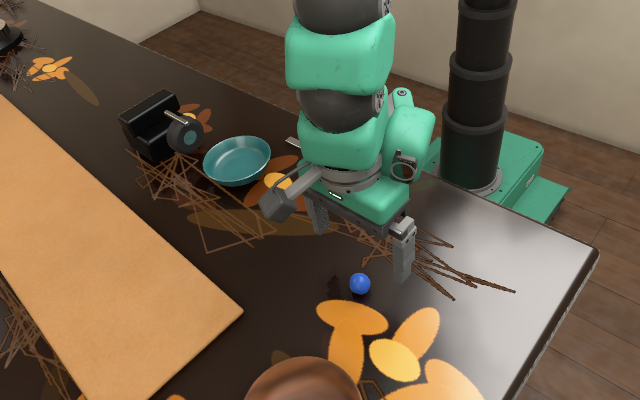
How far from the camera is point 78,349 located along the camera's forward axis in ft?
1.90

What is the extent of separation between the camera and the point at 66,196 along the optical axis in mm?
782

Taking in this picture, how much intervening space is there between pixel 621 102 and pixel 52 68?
173.4cm

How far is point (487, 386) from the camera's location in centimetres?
49.2

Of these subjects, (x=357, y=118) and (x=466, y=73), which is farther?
(x=466, y=73)

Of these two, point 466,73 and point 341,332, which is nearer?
point 341,332

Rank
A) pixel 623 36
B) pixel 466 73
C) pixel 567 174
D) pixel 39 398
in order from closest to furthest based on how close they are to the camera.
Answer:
pixel 39 398
pixel 466 73
pixel 623 36
pixel 567 174

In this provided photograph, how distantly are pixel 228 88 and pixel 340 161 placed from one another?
61.3 centimetres

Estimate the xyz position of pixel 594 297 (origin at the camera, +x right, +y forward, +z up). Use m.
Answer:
(0.771, 1.340, -0.274)

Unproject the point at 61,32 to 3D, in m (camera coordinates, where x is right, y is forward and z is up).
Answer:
(-0.687, 1.267, 0.445)

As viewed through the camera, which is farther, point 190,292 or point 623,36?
point 623,36

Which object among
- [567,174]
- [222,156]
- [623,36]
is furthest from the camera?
[567,174]

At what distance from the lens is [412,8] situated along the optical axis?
1966mm

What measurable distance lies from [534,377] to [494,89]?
729 millimetres

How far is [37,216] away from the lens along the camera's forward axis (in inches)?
29.80

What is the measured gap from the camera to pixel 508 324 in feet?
1.76

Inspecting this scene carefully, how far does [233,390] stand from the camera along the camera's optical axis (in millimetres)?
525

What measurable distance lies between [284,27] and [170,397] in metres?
2.38

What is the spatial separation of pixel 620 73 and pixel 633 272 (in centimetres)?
66.1

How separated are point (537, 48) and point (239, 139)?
1367 mm

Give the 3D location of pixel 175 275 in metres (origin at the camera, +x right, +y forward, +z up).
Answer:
(-0.193, 0.637, -0.101)

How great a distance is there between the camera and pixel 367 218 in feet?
1.50

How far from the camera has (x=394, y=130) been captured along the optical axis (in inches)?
16.66
